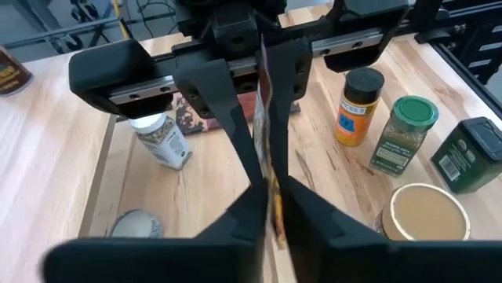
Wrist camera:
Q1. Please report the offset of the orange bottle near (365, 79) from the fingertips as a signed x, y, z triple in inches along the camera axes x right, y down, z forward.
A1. (4.9, -3.8, 7.6)

